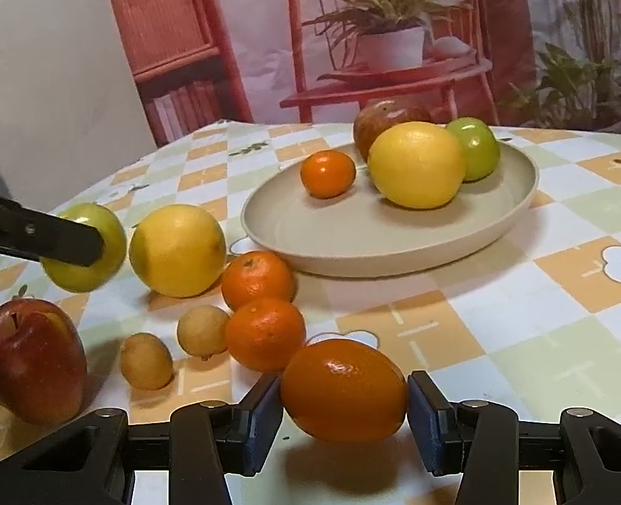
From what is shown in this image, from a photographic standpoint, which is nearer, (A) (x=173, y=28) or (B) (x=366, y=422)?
(B) (x=366, y=422)

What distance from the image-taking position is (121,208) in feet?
1.614

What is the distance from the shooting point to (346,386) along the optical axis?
12.5cm

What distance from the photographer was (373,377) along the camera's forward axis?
12.6 cm

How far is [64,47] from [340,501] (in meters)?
1.343

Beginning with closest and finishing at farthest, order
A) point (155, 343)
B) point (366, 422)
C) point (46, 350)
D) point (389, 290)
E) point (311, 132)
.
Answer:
1. point (366, 422)
2. point (46, 350)
3. point (155, 343)
4. point (389, 290)
5. point (311, 132)

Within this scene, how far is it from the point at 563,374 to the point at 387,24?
88.8 centimetres

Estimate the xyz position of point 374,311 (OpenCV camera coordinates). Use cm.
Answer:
(3.2, 3.0, 23.8)

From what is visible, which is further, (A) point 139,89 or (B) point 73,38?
(B) point 73,38

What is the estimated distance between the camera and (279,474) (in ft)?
0.542

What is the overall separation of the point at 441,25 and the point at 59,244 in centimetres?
92.6

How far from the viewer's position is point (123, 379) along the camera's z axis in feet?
0.782

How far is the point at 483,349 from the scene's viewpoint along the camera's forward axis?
7.64 inches

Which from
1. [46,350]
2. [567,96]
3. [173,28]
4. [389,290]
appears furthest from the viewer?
[567,96]

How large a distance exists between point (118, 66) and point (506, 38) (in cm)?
97.3

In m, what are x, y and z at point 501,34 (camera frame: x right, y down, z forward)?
(0.409, -0.483, 0.908)

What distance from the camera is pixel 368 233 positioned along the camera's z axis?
11.87 inches

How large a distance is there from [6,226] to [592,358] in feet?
0.816

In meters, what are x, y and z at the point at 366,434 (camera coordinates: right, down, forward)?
(0.015, 0.050, 0.126)

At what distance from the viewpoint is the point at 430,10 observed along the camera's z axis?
87.8cm

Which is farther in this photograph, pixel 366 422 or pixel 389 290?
pixel 389 290

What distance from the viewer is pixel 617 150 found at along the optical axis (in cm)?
34.2

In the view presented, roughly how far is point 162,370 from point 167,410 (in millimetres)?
20
